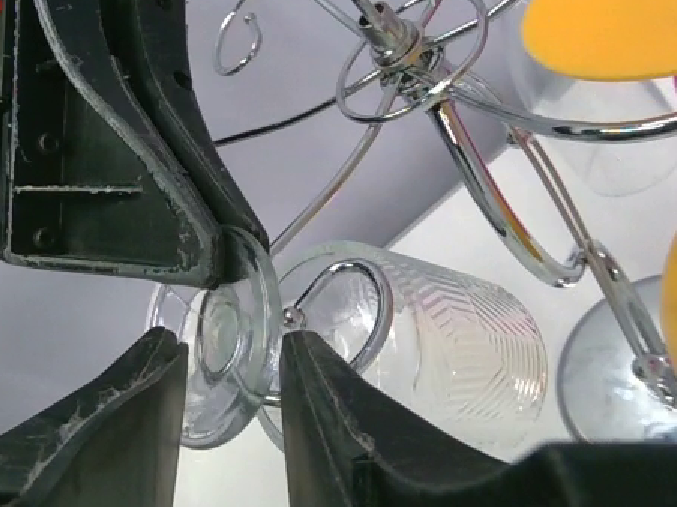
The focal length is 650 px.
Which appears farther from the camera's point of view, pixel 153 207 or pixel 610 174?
pixel 610 174

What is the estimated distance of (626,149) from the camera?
1.804ft

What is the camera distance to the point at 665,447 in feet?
0.123

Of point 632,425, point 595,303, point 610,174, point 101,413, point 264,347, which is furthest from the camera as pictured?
point 610,174

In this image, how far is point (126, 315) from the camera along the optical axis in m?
0.676

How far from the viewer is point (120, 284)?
651 millimetres

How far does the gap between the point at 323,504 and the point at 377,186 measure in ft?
2.013

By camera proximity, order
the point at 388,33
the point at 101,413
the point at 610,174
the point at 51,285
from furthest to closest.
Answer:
the point at 51,285, the point at 610,174, the point at 388,33, the point at 101,413

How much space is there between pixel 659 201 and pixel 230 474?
0.445 meters

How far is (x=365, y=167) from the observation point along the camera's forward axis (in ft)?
2.182

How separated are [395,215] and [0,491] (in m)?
0.680

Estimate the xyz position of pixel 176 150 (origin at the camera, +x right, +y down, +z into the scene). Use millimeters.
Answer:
(-47, -29, 181)

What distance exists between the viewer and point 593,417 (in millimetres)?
459

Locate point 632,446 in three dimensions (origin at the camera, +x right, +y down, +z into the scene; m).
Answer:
(0.016, 0.010, 0.037)

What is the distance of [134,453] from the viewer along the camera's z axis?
3.05 inches

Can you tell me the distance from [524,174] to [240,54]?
0.271 metres

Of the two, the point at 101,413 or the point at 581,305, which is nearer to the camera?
the point at 101,413

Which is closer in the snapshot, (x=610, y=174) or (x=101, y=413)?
(x=101, y=413)

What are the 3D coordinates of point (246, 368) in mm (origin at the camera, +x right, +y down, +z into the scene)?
(-22, 28, 155)

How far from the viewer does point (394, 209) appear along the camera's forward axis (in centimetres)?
70.5

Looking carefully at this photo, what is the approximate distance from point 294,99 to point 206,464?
1.246ft

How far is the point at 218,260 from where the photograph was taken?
0.527 ft

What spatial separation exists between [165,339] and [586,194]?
1.615 ft
